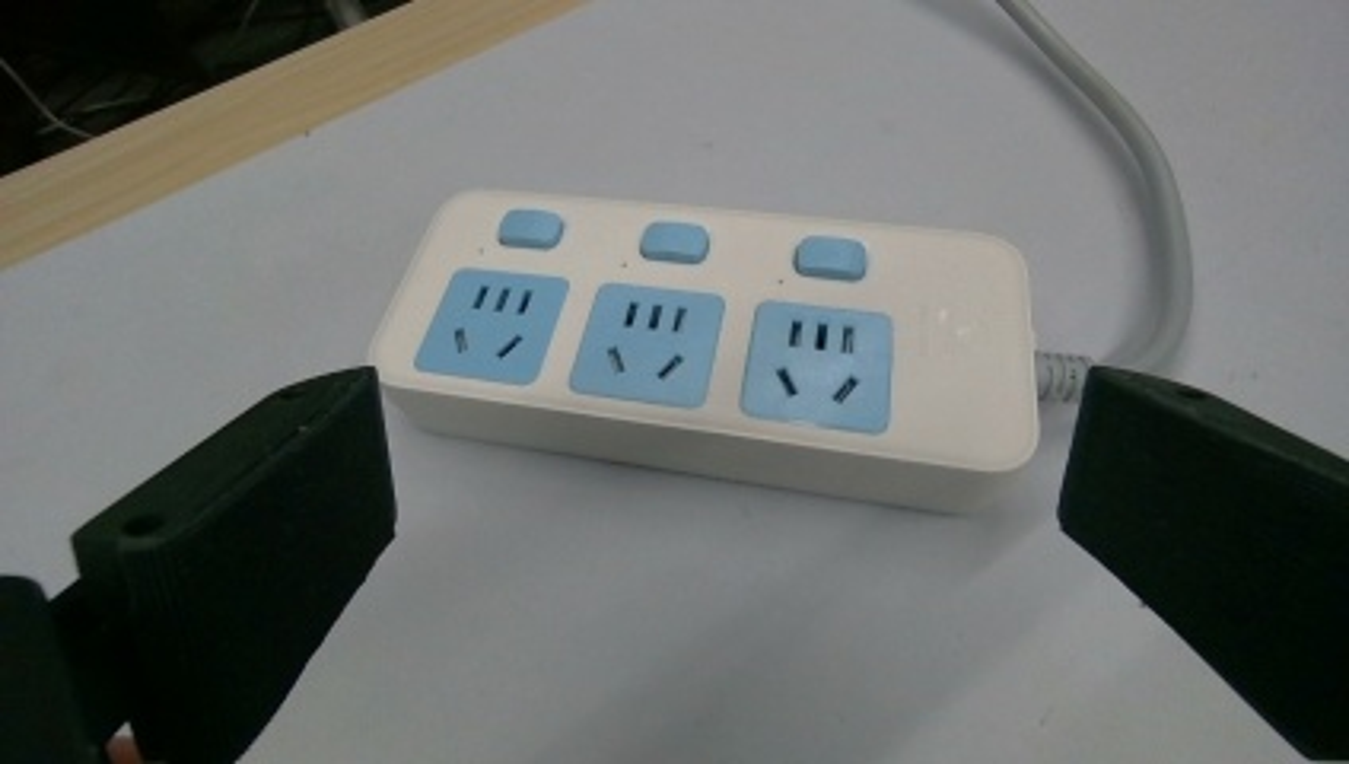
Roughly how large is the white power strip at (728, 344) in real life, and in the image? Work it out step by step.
Physical span ≈ 16.8 cm
Edges: (388, 306), (1036, 380)
Apparent span = √((1036 - 388)² + (380 - 306)²) = 652 px
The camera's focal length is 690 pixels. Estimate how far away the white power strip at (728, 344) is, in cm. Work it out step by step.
Depth = focal length × physical span / apparent span = 690 × 16.8 / 652 = 17.8 cm
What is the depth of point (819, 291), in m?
0.18
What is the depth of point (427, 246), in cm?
20.1
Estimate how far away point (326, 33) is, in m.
1.38
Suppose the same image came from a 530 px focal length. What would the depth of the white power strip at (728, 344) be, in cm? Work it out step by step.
Depth = focal length × physical span / apparent span = 530 × 16.8 / 652 = 13.7 cm
